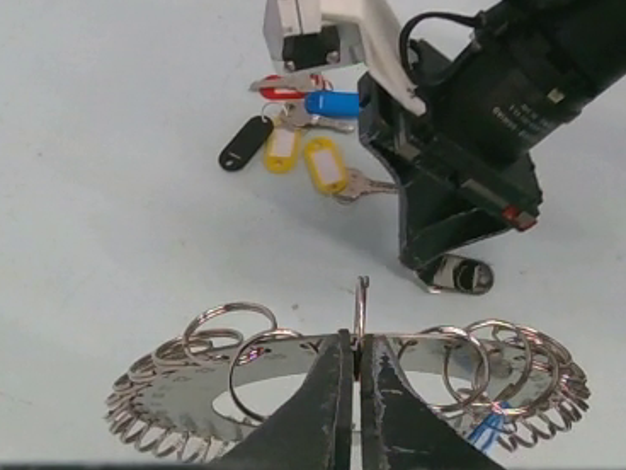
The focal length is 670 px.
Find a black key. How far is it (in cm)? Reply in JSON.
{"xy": [254, 133], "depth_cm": 46.4}
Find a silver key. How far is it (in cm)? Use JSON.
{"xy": [361, 184], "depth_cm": 45.0}
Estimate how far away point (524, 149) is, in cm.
31.3
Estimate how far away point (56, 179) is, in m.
0.452
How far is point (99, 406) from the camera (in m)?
0.379
